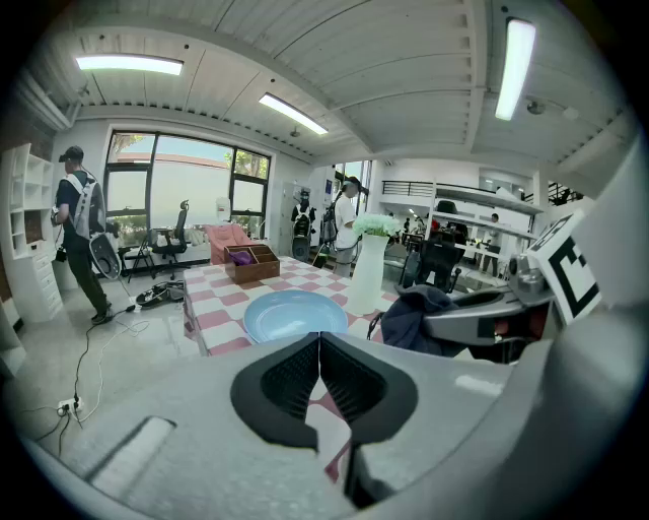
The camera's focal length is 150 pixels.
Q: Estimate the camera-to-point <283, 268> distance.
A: Point <283, 268> sits about 0.76 meters away.
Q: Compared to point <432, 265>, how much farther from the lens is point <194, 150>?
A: About 0.43 meters further away.
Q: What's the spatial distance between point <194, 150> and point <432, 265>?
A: They're about 4.55 meters apart.
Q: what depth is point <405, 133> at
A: Maybe 2.12 meters.
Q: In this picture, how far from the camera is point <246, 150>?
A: I'd say 2.96 meters.
